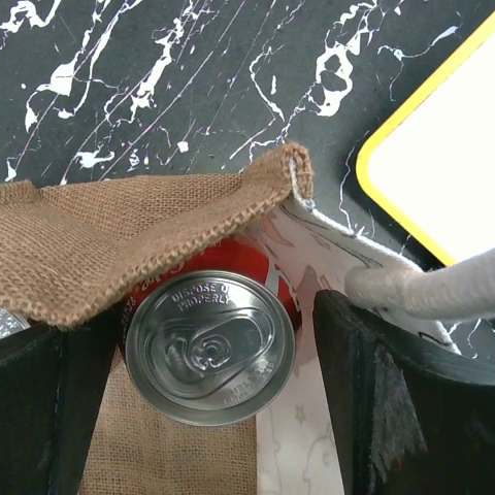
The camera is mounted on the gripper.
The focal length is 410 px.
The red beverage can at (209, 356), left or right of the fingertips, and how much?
left by 0.2 cm
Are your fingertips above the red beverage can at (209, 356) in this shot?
yes
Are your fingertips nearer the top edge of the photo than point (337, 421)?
yes
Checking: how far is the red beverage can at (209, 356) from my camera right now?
roughly 13.2 cm
